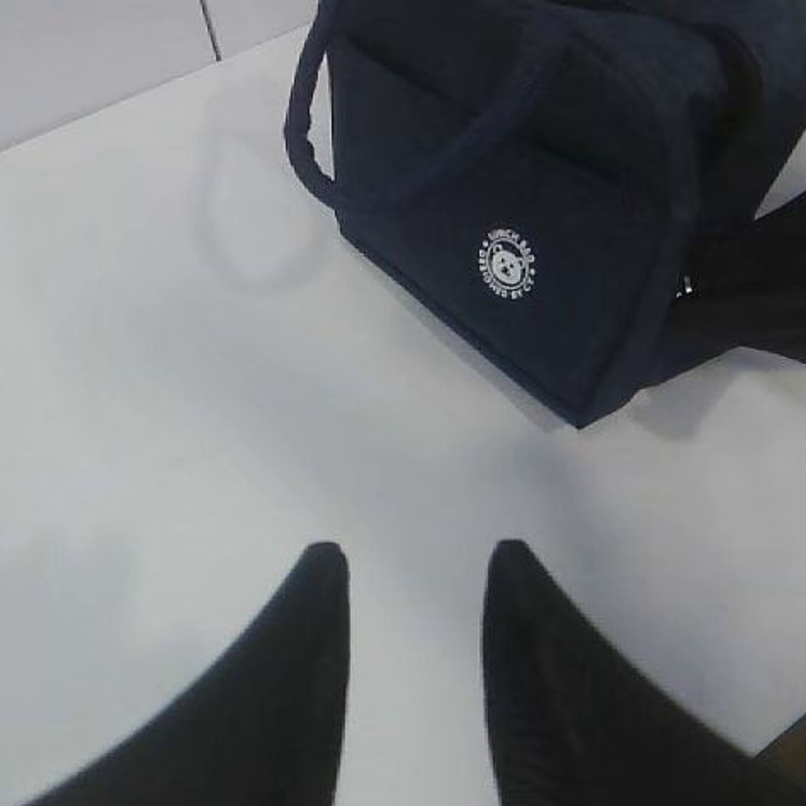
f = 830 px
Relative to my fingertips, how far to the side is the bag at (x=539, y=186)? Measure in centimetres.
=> Around 5.1 centimetres right.
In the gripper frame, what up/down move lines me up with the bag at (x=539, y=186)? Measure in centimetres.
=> Move the gripper 2.8 centimetres up.
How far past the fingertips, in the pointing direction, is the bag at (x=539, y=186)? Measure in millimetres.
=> Around 241 millimetres to go.
